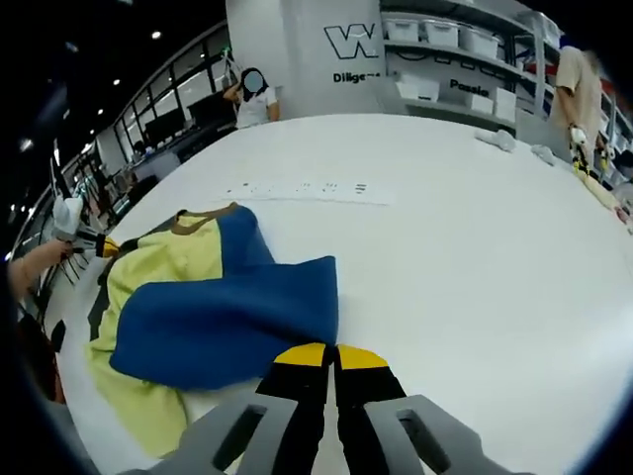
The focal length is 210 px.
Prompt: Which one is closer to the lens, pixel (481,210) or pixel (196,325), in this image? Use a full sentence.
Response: Between pixel (481,210) and pixel (196,325), the lens is nearest to pixel (196,325).

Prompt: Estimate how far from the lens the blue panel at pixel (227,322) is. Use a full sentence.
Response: The distance from the camera to the blue panel at pixel (227,322) is 12.7 centimeters.

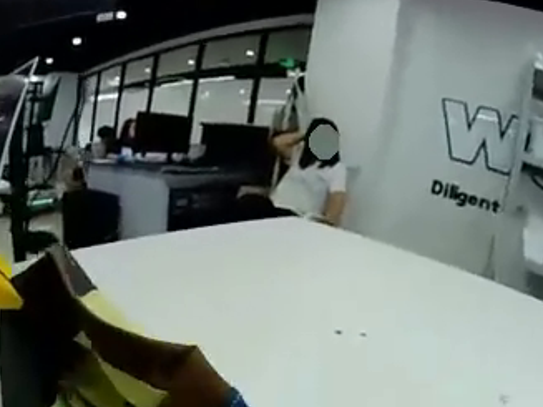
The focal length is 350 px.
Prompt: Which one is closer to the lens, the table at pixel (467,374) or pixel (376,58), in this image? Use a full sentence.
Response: Between the table at pixel (467,374) and pixel (376,58), the lens is nearest to the table at pixel (467,374).

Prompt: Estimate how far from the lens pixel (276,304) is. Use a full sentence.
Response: The distance from the camera to pixel (276,304) is 46.9 centimeters.

